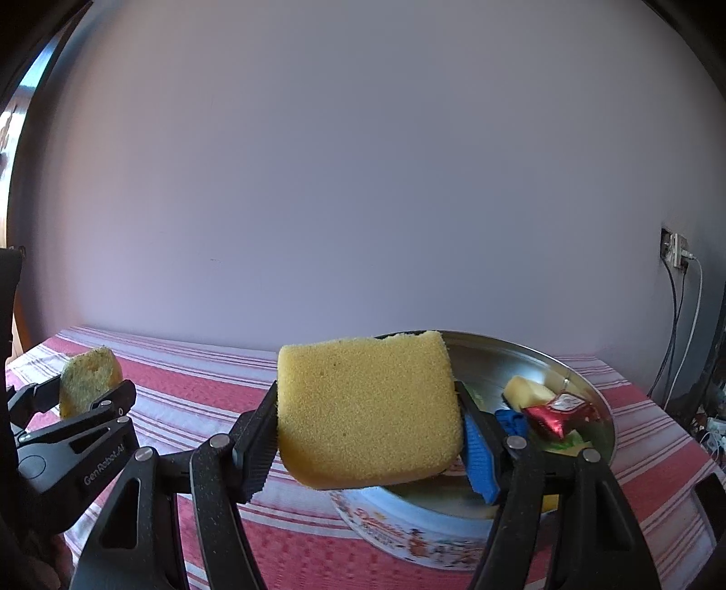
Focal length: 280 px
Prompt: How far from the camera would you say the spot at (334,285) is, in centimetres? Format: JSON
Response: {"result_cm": 36.3}

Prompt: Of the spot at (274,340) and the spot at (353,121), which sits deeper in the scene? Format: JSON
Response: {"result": "spot at (274,340)"}

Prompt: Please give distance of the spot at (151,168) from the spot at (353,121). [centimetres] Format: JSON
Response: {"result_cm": 32.5}

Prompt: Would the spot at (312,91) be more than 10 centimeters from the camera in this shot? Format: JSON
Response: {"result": true}

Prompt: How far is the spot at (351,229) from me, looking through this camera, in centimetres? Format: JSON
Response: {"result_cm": 34.2}

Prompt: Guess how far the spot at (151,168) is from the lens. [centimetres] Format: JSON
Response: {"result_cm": 30.5}

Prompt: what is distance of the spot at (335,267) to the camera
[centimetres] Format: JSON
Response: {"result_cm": 35.6}

